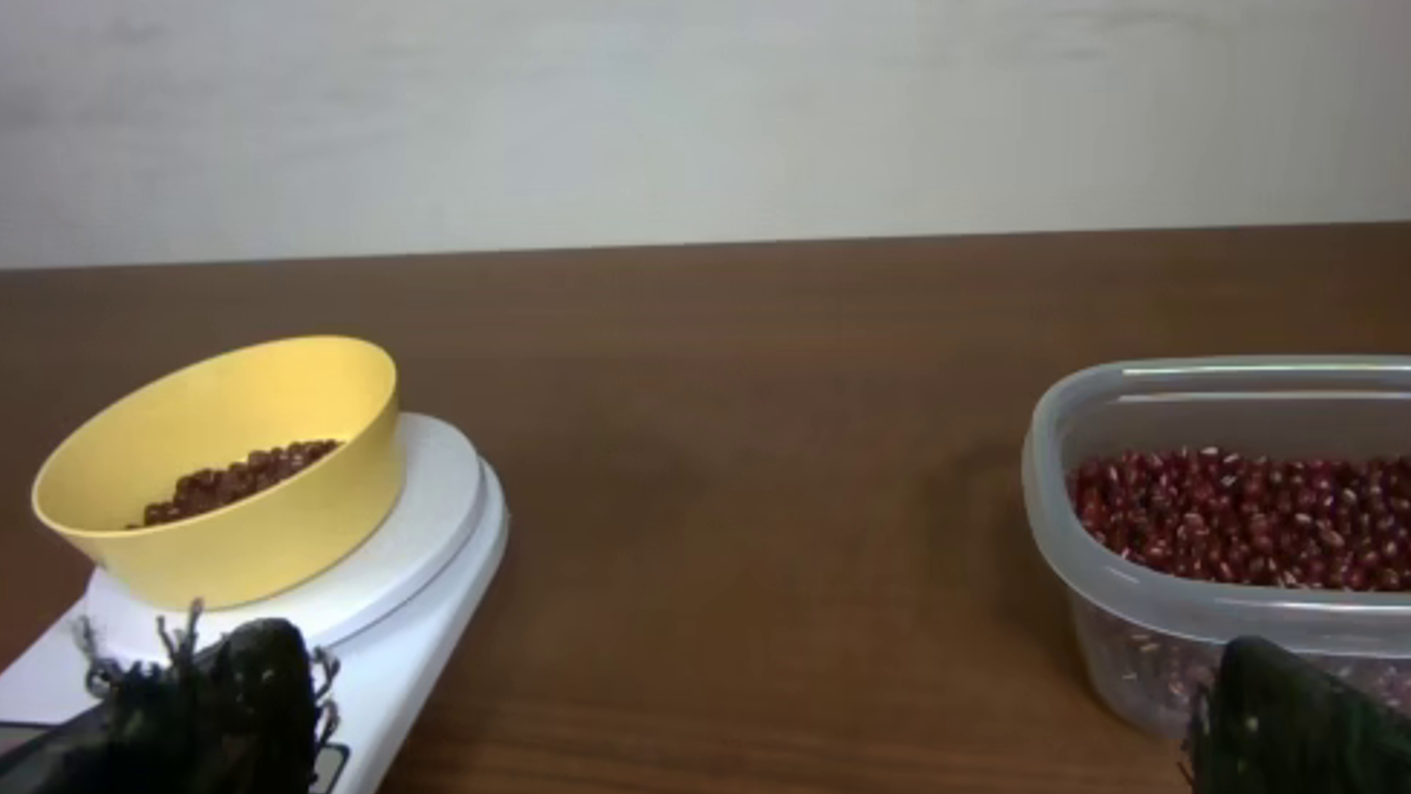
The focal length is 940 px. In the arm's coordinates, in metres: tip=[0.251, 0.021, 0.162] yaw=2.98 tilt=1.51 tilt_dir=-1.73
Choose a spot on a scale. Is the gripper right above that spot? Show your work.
Scale: pixel (382, 610)
Spot straight below the gripper: below the picture
Offset right in the picture ≈ -0.148 m
Offset up in the picture ≈ 0.166 m
Picture right, in the arm's axes = (cos(yaw), sin(yaw)) = (cos(2.98), sin(2.98)) = (-0.987, 0.161)
Picture up, in the arm's axes = (-sin(yaw), cos(yaw)) = (-0.161, -0.987)
Move = offset right * picture right + offset up * picture up = -0.148 * (-0.987, 0.161) + 0.166 * (-0.161, -0.987) = (0.119, -0.188) m
Goal = tip + move = (0.251, 0.021) + (0.119, -0.188) = (0.370, -0.167) m
Length of the move = sqrt(0.119^2 + (-0.188)^2) = 0.222 m
Lined up (within 0.02 m)? 0.222 >= 0.02, so no
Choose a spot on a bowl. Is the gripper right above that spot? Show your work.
Bowl: pixel (292, 391)
Spot straight below the gripper: below the picture
Offset right in the picture ≈ -0.209 m
Offset up in the picture ≈ 0.259 m
Picture right, in the arm's axes = (cos(yaw), sin(yaw)) = (cos(2.98), sin(2.98)) = (-0.987, 0.161)
Picture up, in the arm's axes = (-sin(yaw), cos(yaw)) = (-0.161, -0.987)
Move = offset right * picture right + offset up * picture up = -0.209 * (-0.987, 0.161) + 0.259 * (-0.161, -0.987) = (0.165, -0.289) m
Goal = tip + move = (0.251, 0.021) + (0.165, -0.289) = (0.416, -0.268) m
Length of the move = sqrt(0.165^2 + (-0.289)^2) = 0.333 m
Lined up (within 0.02 m)? 0.333 >= 0.02, so no
